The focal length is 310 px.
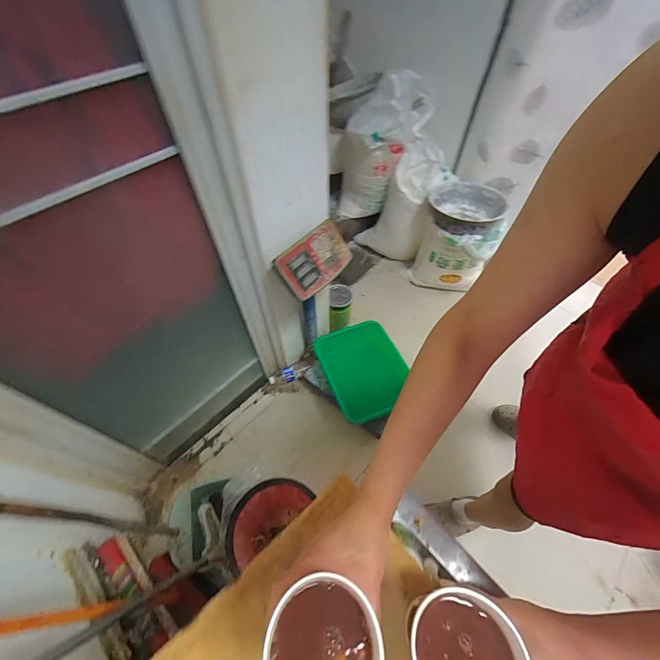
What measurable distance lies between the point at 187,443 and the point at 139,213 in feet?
2.975

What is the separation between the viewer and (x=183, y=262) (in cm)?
84.5

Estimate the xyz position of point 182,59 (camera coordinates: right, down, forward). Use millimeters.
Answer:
(-232, -426, 488)

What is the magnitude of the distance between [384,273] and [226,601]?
1.612 metres

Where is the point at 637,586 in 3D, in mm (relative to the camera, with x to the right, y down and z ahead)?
(950, 793, 957)

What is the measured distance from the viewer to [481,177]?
55.55 inches

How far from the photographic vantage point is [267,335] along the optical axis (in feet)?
3.864

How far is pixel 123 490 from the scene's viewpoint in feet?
3.370

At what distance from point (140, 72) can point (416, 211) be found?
4.217ft

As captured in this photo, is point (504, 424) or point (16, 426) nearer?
point (16, 426)

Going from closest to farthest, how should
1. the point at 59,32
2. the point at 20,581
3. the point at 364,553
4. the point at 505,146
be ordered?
the point at 364,553 → the point at 59,32 → the point at 20,581 → the point at 505,146

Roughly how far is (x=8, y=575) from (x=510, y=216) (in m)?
1.882

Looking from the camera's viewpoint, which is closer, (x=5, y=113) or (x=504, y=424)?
(x=5, y=113)

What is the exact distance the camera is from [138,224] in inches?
26.90

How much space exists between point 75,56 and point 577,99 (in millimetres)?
1492

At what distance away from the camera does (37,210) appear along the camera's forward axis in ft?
1.678

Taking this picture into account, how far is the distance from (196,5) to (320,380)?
42.23 inches

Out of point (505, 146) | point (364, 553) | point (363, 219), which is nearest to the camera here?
point (364, 553)

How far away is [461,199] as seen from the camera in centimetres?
148.8

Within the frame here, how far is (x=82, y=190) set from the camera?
533 millimetres

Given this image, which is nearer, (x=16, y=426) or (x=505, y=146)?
(x=16, y=426)

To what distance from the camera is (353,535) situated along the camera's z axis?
0.308 meters

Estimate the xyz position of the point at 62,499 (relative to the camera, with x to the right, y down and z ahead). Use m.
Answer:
(-0.685, 0.434, 0.795)
